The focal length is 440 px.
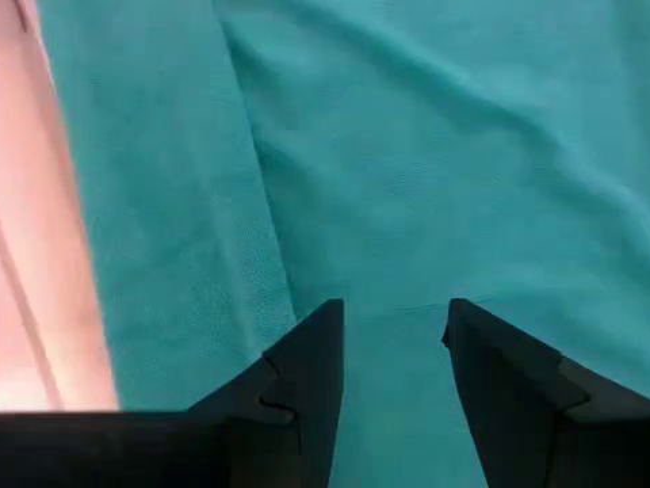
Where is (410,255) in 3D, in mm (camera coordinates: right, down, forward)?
(33, 4, 166)

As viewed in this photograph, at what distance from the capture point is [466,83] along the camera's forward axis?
0.16 m

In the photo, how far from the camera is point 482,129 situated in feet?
0.53

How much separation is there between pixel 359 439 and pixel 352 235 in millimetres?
81

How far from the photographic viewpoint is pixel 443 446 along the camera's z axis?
166mm

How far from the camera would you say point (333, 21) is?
17.1cm

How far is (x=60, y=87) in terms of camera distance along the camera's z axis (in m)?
0.19

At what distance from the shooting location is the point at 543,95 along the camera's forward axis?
15.7 centimetres

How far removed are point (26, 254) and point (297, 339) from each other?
170mm

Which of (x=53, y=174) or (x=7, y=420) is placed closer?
(x=7, y=420)

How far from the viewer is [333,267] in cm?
17.2

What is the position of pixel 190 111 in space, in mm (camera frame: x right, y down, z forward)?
(-54, -53, 181)

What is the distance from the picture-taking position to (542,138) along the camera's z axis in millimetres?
157

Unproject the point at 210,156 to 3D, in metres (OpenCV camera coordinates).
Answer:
(-0.045, -0.035, 0.179)

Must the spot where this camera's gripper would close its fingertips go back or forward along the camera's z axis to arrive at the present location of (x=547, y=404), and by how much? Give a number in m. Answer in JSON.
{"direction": "back", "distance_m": 0.049}

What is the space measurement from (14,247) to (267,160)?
0.12 metres

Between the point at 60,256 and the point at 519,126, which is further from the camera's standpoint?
the point at 60,256

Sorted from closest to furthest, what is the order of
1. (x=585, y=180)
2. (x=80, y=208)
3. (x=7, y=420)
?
1. (x=7, y=420)
2. (x=585, y=180)
3. (x=80, y=208)

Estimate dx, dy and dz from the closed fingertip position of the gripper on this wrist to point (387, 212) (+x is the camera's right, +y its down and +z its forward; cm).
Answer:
(0.5, -3.1, 6.0)

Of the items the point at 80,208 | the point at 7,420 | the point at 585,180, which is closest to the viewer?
the point at 7,420

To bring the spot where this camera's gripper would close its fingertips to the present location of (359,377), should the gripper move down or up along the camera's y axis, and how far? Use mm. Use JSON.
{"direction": "down", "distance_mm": 33}

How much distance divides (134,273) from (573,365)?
0.17 meters

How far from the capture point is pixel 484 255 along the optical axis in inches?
6.36

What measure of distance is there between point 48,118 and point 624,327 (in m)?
0.25

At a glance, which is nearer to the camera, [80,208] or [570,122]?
[570,122]

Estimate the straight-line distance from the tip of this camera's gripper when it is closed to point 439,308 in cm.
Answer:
6.2

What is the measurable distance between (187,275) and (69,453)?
0.15 meters
